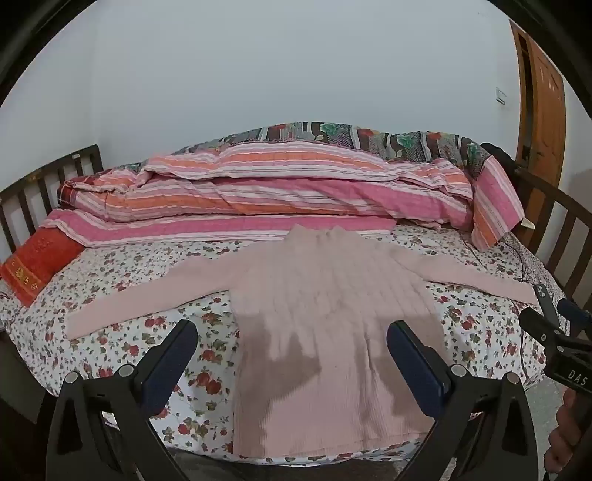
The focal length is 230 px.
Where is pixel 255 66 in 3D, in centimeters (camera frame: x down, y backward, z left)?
(-73.1, -63.5, 14.0)

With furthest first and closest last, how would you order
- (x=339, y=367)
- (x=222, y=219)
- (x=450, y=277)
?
1. (x=222, y=219)
2. (x=450, y=277)
3. (x=339, y=367)

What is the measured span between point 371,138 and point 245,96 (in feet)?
1.65

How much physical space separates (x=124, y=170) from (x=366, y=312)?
91.1 centimetres

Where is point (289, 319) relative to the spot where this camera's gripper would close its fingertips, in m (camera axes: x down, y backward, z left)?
(0.064, -0.223, 0.004)

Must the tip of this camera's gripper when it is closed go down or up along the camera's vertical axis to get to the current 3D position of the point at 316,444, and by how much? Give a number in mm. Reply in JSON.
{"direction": "down", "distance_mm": 195}

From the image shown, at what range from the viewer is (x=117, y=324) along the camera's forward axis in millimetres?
315

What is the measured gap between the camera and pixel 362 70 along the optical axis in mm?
627

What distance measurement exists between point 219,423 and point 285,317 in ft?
0.64

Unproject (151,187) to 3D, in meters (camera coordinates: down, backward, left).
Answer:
(-0.220, -0.592, 0.443)

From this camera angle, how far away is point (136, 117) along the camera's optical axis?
0.73 meters

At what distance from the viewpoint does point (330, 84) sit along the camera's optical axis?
664 mm

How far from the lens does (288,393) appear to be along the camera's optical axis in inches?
10.13

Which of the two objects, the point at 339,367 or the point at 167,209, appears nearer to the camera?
the point at 339,367

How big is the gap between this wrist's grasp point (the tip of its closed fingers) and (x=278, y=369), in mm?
194

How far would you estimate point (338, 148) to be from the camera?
630mm

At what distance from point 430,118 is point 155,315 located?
115.9 cm

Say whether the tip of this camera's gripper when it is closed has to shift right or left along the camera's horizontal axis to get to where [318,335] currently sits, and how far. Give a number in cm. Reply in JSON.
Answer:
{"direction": "right", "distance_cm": 3.8}

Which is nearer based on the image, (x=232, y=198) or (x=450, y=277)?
(x=450, y=277)

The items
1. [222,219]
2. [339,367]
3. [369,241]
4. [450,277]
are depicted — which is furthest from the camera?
[222,219]

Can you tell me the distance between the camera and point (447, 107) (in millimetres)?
677

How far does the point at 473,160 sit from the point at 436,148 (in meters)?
0.14

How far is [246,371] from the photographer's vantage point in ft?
0.92

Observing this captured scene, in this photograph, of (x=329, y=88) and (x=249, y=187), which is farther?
(x=329, y=88)

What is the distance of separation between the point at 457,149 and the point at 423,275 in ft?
1.72

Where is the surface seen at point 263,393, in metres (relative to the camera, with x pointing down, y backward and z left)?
(0.177, -0.256, 0.038)

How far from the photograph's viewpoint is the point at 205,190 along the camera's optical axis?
1.939ft
